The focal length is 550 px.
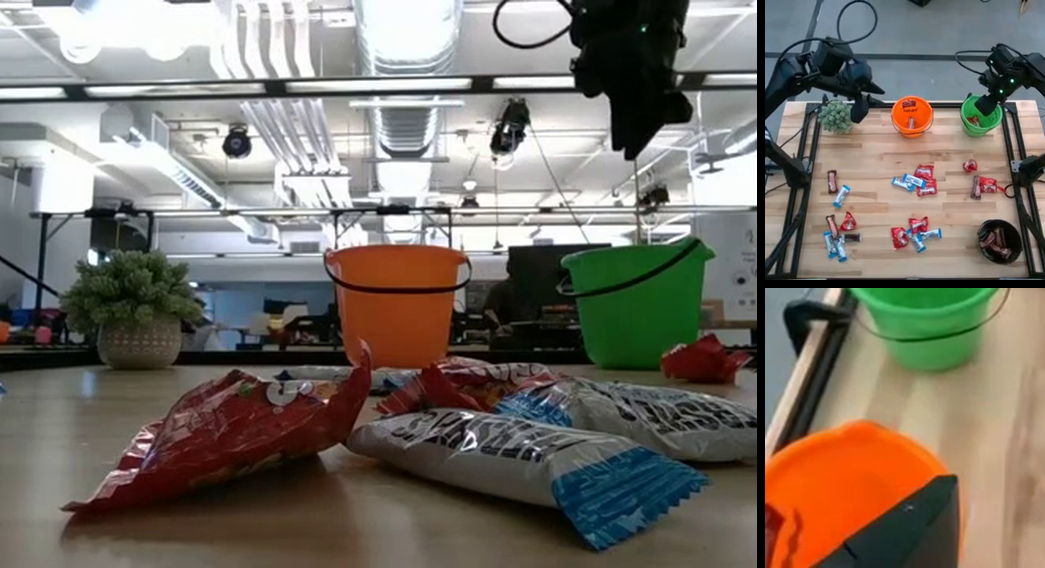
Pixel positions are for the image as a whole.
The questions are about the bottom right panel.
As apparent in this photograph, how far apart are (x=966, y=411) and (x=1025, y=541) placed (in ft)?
0.527

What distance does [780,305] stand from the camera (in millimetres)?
1911

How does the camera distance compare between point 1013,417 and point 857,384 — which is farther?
point 857,384

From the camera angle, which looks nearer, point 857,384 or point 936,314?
point 936,314

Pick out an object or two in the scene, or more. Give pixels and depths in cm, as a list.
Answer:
- orange pail [830, 492]: 49.5 cm

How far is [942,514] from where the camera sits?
8.8 centimetres

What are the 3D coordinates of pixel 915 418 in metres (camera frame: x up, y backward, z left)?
(0.010, -0.609, -0.015)

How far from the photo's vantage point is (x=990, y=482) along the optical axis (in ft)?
1.838

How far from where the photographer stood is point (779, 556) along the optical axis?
0.477 meters

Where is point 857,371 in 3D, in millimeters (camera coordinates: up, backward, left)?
(66, -652, 52)

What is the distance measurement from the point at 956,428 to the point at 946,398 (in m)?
0.042

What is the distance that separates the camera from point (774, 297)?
1.938 m

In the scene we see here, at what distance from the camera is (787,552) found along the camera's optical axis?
0.488 metres

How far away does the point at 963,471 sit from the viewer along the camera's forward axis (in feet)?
1.873

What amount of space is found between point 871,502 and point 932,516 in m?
0.432

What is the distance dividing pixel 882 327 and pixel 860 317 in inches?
5.36

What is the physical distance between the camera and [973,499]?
55.3 cm
